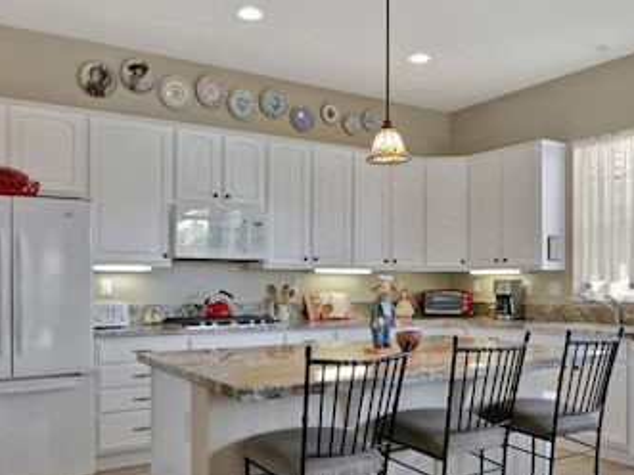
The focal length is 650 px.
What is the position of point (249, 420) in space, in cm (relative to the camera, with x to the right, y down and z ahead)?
(-26, 72, 251)

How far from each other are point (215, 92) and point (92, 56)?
968 millimetres

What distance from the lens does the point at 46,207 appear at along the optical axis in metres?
4.00

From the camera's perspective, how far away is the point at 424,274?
21.8 ft

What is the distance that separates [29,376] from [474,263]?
388 centimetres

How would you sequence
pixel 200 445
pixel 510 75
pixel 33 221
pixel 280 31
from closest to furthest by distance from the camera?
pixel 200 445 < pixel 33 221 < pixel 280 31 < pixel 510 75

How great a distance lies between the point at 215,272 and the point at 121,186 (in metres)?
1.08

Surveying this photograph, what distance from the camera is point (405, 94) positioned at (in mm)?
6332

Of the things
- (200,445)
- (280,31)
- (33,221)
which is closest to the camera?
(200,445)

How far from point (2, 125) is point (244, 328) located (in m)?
2.10

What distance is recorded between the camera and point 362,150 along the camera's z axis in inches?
234

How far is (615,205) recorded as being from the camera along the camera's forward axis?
5131 millimetres

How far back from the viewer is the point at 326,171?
5.72 metres

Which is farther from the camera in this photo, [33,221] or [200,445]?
[33,221]

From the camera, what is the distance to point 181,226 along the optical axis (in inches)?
195

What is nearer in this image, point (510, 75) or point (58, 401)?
point (58, 401)

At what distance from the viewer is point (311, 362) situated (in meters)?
2.17

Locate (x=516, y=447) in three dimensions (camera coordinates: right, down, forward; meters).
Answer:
(0.99, 1.05, 3.13)

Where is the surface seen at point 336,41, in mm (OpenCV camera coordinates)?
(149, -1437, 4904)

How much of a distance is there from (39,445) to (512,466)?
2.75 meters

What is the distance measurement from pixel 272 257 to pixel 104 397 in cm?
174

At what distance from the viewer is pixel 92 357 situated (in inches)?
163

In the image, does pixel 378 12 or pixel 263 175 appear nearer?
pixel 378 12
